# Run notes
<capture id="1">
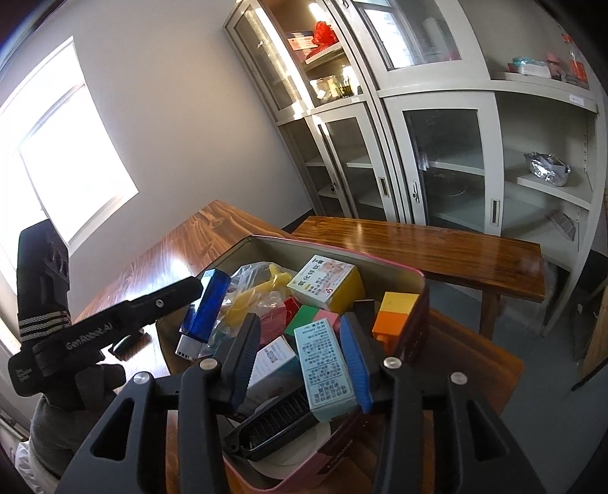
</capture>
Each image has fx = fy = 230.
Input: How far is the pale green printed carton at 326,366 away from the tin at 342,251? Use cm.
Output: 11.6 cm.
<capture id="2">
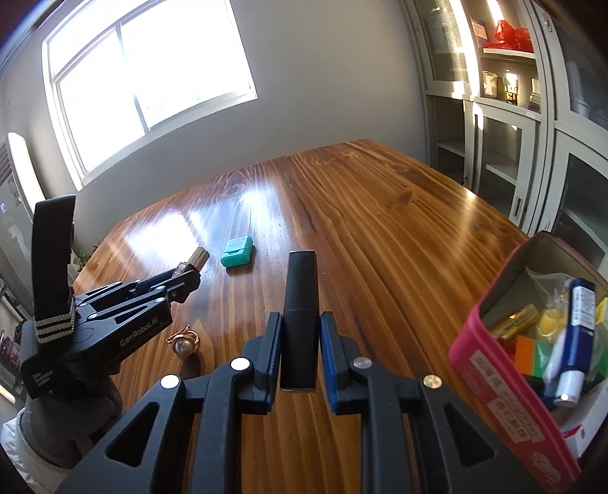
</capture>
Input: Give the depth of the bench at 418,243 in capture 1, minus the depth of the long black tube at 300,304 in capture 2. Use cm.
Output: 59.3 cm.
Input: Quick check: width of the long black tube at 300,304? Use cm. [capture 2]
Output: 1.9 cm.
